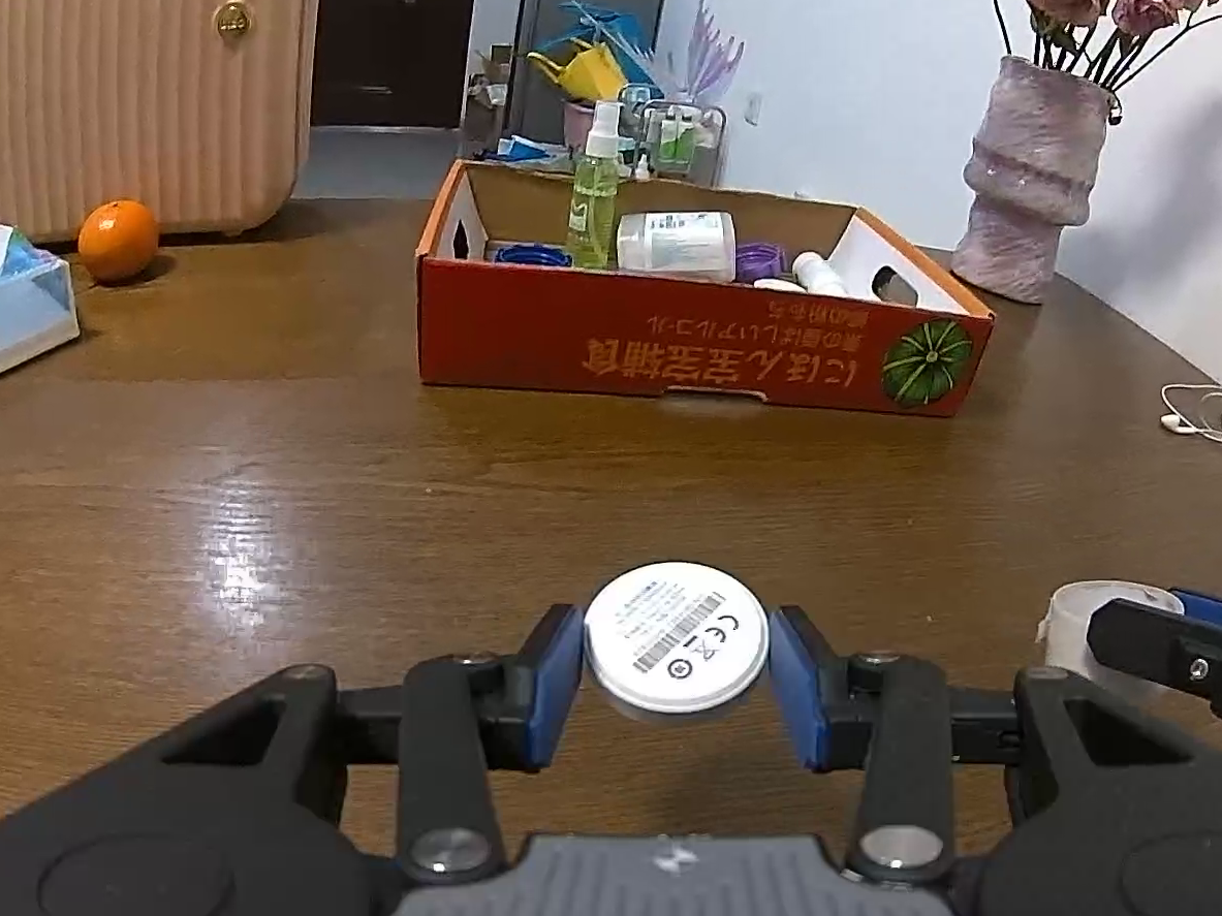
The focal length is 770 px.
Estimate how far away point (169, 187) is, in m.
0.481
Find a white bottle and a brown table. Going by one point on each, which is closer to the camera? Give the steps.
White bottle: pixel (677, 242), depth ~ 53.2 cm
Brown table: pixel (269, 490), depth ~ 30.0 cm
Depths: 30.0 < 53.2
Closer to the camera: brown table
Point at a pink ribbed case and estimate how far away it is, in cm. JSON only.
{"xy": [139, 87], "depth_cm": 43.1}
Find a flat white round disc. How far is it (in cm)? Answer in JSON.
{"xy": [675, 639], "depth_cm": 13.6}
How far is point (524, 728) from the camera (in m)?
0.094
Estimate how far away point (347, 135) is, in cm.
405.2
